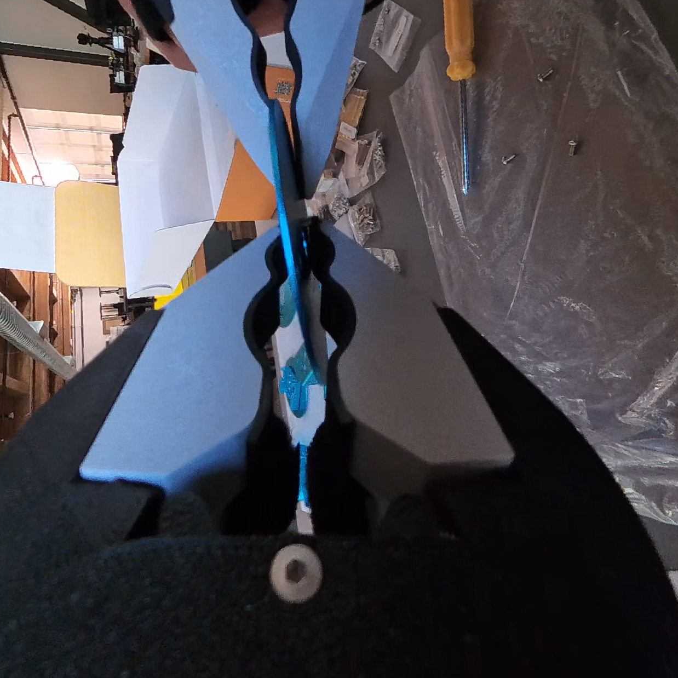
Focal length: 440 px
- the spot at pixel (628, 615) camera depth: 2 in.
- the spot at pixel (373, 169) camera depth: 15 in.
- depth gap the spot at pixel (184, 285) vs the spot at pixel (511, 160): 45 in.
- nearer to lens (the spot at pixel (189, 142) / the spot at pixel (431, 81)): The spot at pixel (431, 81).
